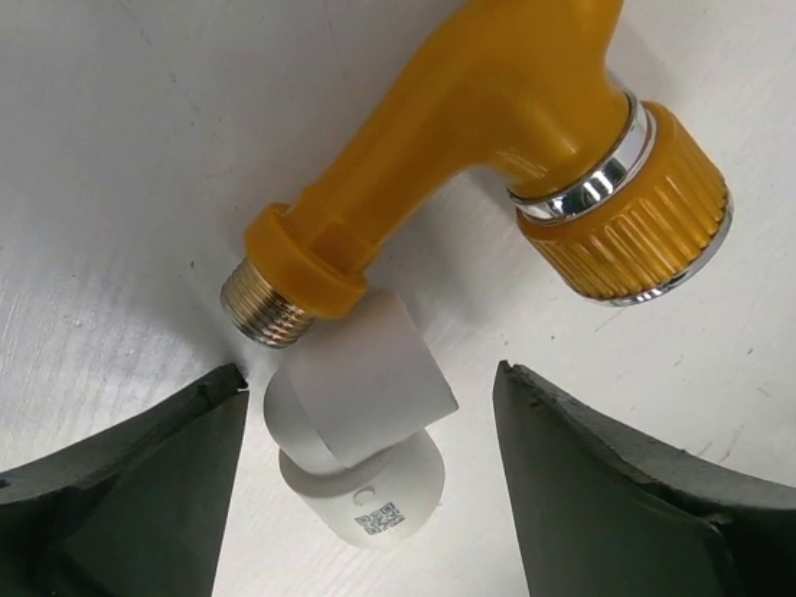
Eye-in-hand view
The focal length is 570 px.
If the orange faucet located at (488, 114) were pushed sideways until it fit snugly against the short white pipe fitting located at (358, 411), which way would it travel in the photo, right or left?
Answer:
Left.
After rotating the image 180 degrees, does the short white pipe fitting located at (358, 411) appear to the left of the orange faucet located at (488, 114)?
Answer:
No.
